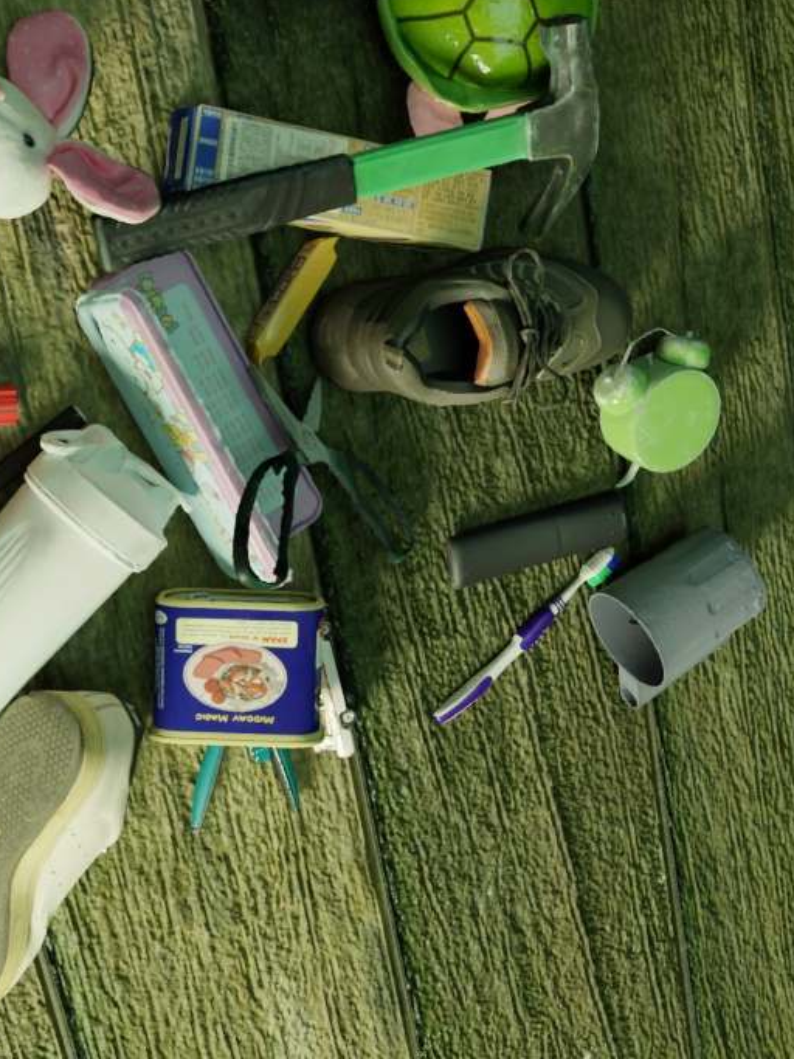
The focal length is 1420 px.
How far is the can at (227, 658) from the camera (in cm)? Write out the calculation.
Edges: (154, 667), (319, 667)
Actual size parallel to the image plane ≈ 10.8 cm
Apparent size = 319 - 154 = 165 px
Depth = focal length · actual size / apparent size = 1420 · 10.8 / 165 = 92.9 cm
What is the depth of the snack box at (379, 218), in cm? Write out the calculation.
Edges: (167, 148), (487, 218)
Actual size parallel to the image plane ≈ 20.8 cm
Apparent size = √((487 - 167)² + (218 - 148)²) = 328 px
Depth = focal length · actual size / apparent size = 1420 · 20.8 / 328 = 90.0 cm
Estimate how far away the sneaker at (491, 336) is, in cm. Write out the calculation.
Edges: (316, 367), (626, 293)
Actual size parallel to the image plane ≈ 20.7 cm
Apparent size = √((626 - 316)² + (367 - 293)²) = 319 px
Depth = focal length · actual size / apparent size = 1420 · 20.7 / 319 = 92.1 cm
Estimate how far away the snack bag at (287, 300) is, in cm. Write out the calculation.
Edges: (332, 236), (251, 361)
Actual size parallel to the image plane ≈ 9.7 cm
Apparent size = √((332 - 251)² + (361 - 236)²) = 149 px
Depth = focal length · actual size / apparent size = 1420 · 9.7 / 149 = 92.4 cm
